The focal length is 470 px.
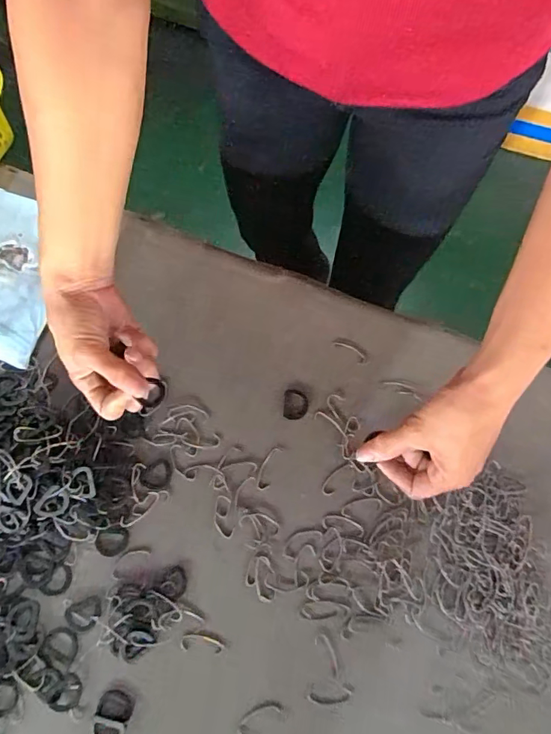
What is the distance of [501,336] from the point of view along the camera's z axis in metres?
0.308

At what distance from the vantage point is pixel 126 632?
1.354 feet

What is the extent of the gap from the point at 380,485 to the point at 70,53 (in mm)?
409

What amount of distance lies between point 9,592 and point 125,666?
11.9 centimetres

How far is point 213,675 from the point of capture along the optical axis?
40.8cm

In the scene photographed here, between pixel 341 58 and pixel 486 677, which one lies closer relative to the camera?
pixel 341 58

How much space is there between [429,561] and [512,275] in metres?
0.264

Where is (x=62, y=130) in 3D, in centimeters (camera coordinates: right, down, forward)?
(-13.9, -15.4, 29.6)

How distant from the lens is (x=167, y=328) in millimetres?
461

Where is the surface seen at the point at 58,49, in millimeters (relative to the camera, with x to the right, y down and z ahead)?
(-131, -191, 270)

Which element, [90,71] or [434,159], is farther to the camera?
[434,159]

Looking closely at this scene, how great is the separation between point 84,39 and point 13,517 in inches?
14.93

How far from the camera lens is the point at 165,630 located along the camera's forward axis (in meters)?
0.415

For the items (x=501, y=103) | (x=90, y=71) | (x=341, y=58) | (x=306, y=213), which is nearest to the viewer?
(x=90, y=71)

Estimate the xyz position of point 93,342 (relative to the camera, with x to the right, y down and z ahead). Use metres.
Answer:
(-0.136, -0.018, 0.347)

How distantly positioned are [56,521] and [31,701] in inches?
5.59

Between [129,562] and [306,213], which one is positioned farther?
[306,213]

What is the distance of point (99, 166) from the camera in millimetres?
320

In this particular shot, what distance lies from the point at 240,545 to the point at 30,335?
0.280m

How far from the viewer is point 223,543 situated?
1.413 ft

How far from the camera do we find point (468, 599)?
424mm

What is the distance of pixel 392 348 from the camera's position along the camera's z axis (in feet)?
1.503

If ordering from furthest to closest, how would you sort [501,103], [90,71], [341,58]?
[501,103] → [341,58] → [90,71]
